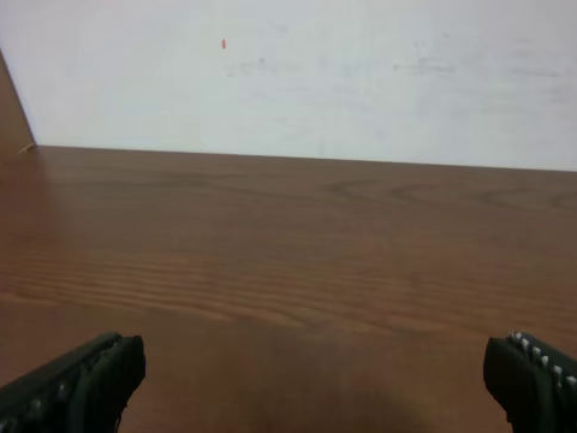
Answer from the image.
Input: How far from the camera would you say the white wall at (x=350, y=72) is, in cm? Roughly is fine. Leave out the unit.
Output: 55
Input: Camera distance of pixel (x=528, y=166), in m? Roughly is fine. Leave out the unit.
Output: 0.57
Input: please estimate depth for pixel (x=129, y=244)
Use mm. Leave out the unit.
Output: 433
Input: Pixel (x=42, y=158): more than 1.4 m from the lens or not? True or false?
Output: false
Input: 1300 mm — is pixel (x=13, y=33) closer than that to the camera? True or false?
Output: true
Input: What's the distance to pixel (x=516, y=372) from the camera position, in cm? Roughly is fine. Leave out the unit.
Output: 9
